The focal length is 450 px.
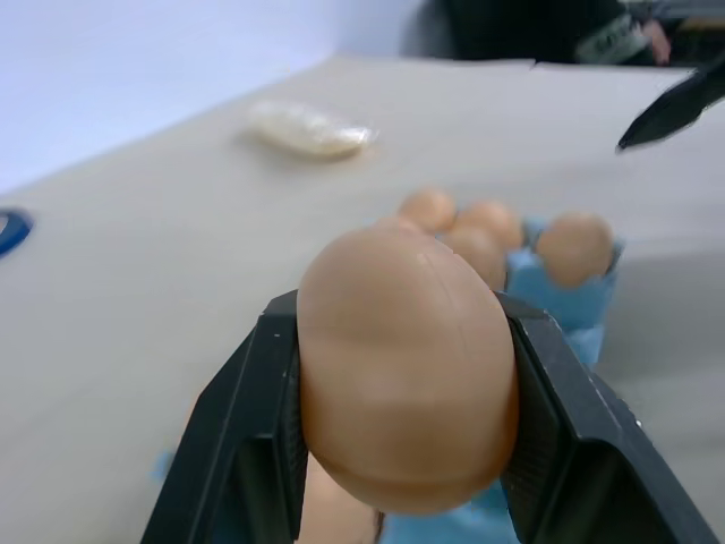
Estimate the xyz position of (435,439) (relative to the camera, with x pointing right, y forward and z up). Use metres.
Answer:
(0.011, 0.064, -0.024)

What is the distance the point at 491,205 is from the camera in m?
0.271

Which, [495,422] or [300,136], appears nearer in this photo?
[495,422]

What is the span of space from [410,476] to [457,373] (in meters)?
0.017

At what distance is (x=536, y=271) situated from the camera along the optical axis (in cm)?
23.3

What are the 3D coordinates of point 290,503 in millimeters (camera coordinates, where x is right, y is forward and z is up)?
(-11, 66, -34)

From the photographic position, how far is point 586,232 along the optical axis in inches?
9.09

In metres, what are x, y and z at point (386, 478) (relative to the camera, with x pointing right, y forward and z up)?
(0.004, 0.066, -0.031)

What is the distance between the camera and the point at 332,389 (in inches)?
2.71

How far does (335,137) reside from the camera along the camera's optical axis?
46.0 cm

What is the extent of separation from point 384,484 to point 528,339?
0.032 metres

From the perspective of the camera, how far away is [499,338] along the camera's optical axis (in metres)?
0.071

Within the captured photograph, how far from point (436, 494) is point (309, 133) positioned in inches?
17.68

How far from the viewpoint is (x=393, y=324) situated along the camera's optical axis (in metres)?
0.069

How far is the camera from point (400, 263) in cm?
7.3

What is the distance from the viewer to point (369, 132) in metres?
0.471

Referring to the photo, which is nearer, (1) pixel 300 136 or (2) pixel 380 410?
(2) pixel 380 410

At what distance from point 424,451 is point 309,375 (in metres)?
0.021
